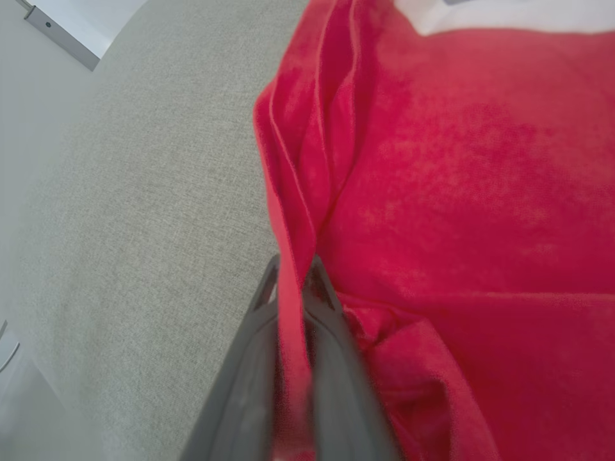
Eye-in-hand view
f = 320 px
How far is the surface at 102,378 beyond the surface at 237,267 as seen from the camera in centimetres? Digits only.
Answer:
2.9
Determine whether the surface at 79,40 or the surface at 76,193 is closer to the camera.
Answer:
surface at 76,193
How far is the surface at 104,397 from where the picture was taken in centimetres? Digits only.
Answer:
20.4
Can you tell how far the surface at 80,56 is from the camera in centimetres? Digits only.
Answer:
91.1
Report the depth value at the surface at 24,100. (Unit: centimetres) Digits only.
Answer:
80.4
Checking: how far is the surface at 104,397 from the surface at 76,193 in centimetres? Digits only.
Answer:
20.4
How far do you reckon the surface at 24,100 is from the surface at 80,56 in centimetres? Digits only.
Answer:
21.1
